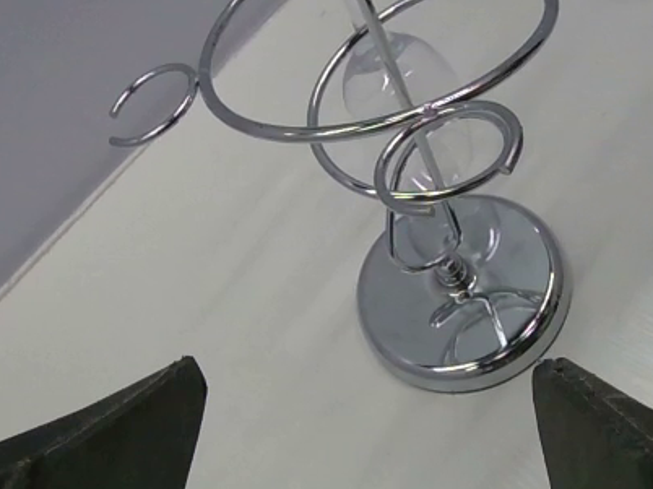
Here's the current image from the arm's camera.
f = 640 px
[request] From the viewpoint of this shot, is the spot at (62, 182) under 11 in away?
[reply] No
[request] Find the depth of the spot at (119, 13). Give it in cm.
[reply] 62 cm
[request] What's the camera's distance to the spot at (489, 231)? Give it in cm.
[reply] 43 cm
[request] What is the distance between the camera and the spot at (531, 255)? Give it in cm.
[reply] 41 cm
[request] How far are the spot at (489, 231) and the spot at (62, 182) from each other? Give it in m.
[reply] 0.43 m
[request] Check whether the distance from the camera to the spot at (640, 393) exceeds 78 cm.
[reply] No
